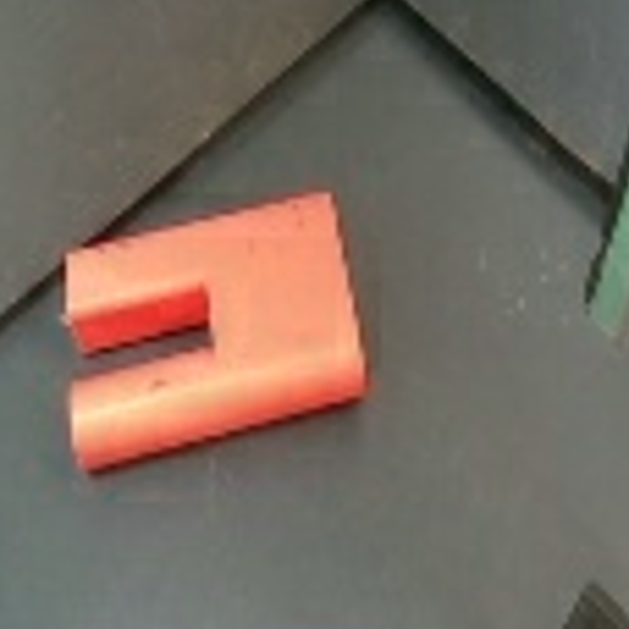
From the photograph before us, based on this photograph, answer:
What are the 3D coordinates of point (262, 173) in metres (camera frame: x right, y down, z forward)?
(-0.022, -0.045, 0.366)

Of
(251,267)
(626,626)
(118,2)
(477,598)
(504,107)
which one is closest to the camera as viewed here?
(626,626)

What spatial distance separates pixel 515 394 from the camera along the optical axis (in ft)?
1.041

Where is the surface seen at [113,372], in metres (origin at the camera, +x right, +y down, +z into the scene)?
(-0.075, 0.016, 0.328)

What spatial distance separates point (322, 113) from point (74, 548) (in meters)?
0.171

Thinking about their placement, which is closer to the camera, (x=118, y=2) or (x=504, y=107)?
(x=118, y=2)

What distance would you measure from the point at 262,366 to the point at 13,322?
0.349ft

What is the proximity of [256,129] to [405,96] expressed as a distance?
2.65 inches

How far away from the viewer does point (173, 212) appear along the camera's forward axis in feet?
1.179

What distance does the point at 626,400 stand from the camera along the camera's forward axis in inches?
12.35

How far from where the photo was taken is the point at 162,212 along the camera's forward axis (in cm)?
36.0

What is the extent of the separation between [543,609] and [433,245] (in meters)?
0.116

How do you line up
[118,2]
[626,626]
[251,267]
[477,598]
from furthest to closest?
[118,2], [251,267], [477,598], [626,626]

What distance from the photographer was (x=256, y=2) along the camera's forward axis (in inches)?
14.58

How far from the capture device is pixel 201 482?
0.309m

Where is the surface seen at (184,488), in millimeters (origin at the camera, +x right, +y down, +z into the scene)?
(-45, 45, 308)

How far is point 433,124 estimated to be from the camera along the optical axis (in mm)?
375

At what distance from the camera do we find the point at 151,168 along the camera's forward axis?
1.164ft

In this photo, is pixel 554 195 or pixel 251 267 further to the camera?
pixel 554 195

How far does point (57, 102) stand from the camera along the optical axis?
0.335 m

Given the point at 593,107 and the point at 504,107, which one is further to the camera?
the point at 504,107

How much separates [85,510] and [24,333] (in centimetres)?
6.3

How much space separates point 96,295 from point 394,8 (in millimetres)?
180
